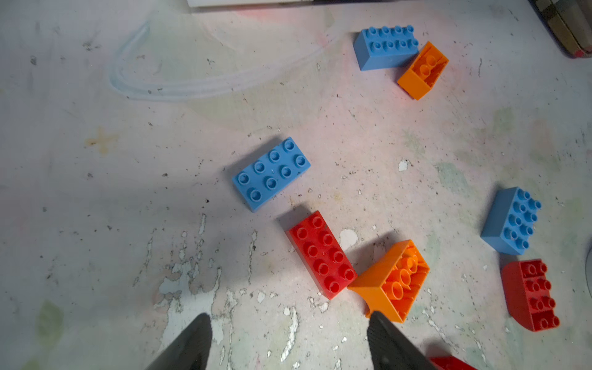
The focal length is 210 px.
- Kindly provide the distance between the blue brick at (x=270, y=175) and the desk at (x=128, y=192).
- 11.6 centimeters
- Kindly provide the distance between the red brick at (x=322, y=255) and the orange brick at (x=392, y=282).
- 6.1 centimeters
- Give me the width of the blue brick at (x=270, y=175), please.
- 3.2 centimeters
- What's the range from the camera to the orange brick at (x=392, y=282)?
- 17.0 centimeters
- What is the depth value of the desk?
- 16.9 centimeters
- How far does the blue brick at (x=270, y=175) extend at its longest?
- 6.4 centimeters
